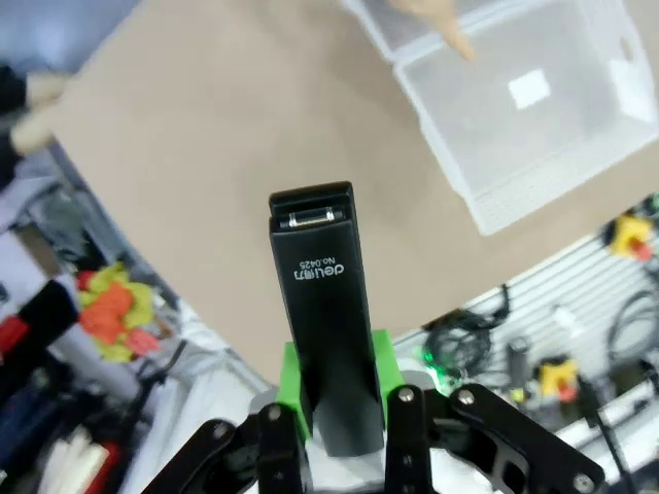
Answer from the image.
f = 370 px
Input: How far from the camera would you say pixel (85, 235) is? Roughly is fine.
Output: Maybe 1372 millimeters.
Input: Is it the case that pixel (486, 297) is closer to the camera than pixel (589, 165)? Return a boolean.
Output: False
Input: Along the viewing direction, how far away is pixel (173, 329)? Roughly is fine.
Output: Maybe 1608 millimeters.
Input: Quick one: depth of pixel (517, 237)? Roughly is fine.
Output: Somewhere near 472 millimeters.
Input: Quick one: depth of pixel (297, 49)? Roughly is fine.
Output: Estimated at 380 millimeters.
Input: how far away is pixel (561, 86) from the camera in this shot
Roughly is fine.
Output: Estimated at 369 millimeters.
